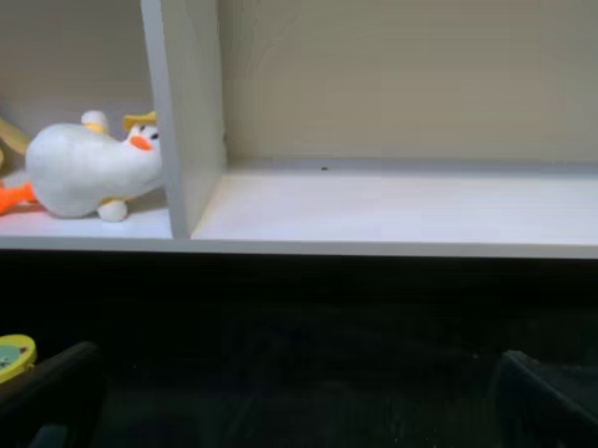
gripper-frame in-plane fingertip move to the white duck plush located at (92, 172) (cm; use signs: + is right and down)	[-15.7, 3.2]
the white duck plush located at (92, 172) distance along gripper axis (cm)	20.8
